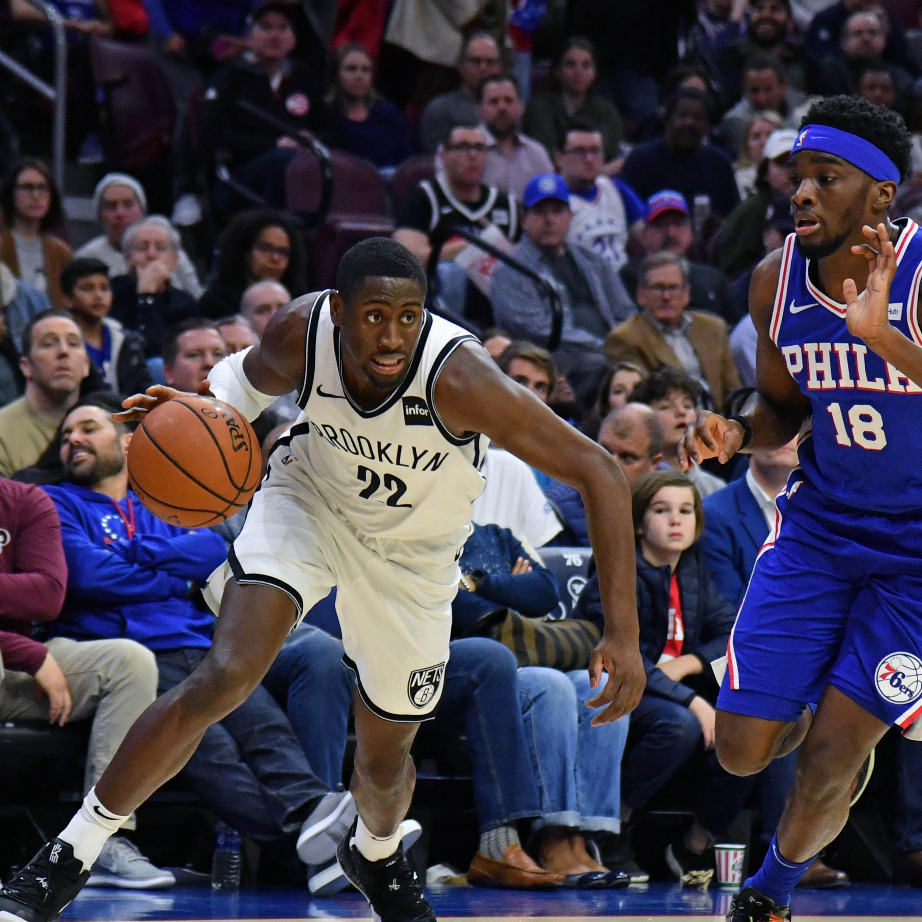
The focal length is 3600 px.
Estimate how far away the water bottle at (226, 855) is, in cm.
1260.2
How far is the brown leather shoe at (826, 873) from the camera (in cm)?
1341.4
